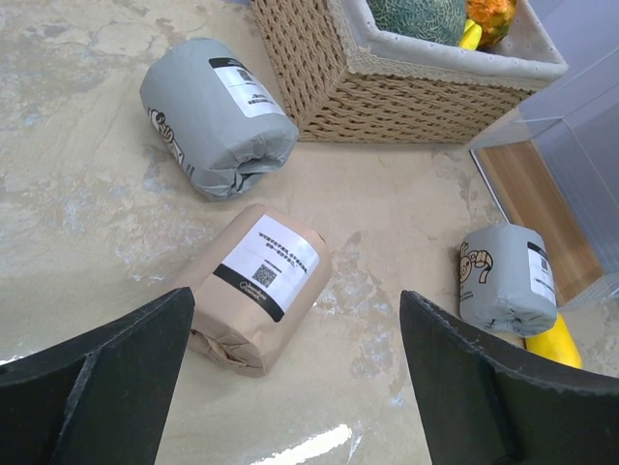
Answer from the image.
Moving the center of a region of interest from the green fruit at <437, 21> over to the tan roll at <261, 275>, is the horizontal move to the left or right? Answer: left
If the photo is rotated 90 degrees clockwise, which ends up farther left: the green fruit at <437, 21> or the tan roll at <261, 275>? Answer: the tan roll
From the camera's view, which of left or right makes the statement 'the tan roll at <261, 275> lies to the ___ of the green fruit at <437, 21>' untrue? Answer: right
